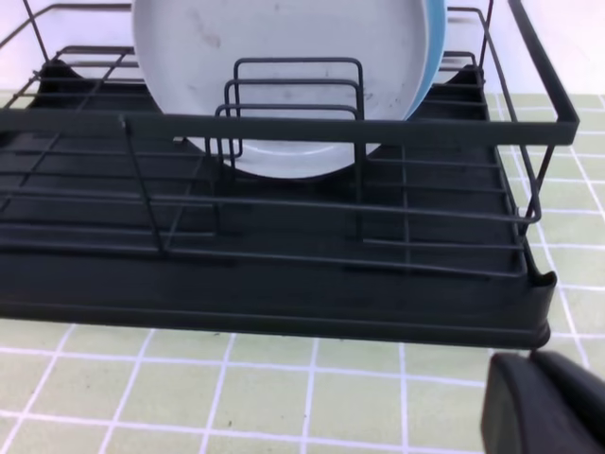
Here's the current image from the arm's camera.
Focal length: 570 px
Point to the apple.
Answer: not in view
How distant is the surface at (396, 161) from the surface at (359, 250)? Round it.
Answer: about 4 inches
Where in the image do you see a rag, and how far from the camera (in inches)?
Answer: not found
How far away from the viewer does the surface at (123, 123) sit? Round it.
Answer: about 11 inches
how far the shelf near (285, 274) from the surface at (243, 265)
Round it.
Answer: about 1 inch
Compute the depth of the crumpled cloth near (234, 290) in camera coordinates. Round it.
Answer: not in this picture
